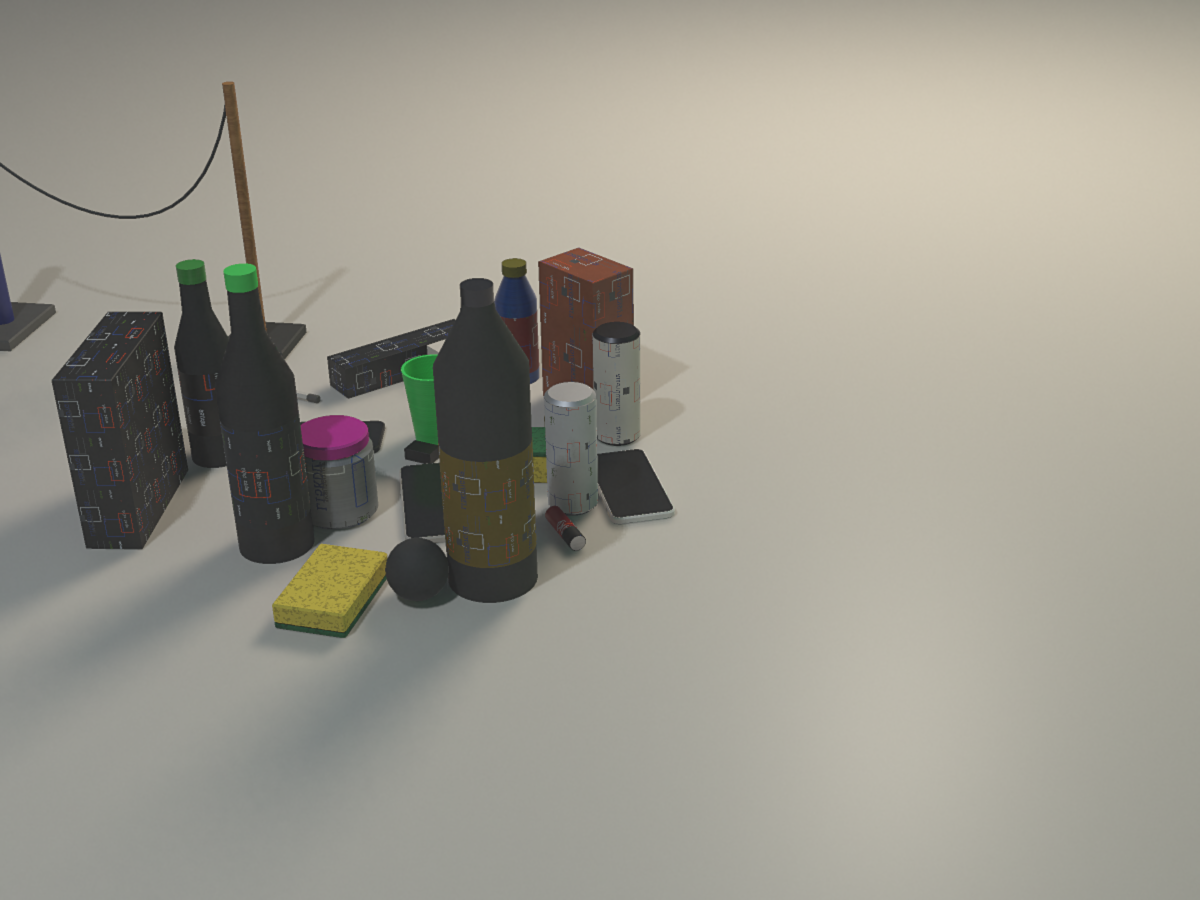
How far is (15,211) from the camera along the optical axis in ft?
8.111

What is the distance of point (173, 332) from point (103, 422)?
0.565 meters

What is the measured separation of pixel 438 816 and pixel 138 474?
547 mm

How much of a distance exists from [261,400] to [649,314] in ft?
2.427

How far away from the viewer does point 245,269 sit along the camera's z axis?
1435 mm

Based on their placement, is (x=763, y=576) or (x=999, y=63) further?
(x=999, y=63)

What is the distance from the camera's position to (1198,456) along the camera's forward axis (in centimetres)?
171.1

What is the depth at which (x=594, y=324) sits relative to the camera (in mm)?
1747

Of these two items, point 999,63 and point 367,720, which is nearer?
point 367,720

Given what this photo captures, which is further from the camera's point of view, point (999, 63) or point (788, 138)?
point (999, 63)

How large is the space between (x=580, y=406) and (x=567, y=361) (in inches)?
10.12

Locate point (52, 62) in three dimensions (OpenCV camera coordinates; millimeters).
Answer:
(-1168, -827, 3291)

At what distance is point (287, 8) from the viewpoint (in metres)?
3.706

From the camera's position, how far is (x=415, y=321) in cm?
206.7

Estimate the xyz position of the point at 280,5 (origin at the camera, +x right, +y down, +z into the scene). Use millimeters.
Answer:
(-773, -1076, 3735)

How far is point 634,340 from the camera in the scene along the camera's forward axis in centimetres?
169.5

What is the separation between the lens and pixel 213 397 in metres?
1.682

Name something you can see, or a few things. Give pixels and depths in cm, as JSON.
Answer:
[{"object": "block", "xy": [421, 452], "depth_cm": 171.7}, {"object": "jar", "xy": [339, 471], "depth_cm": 156.4}]
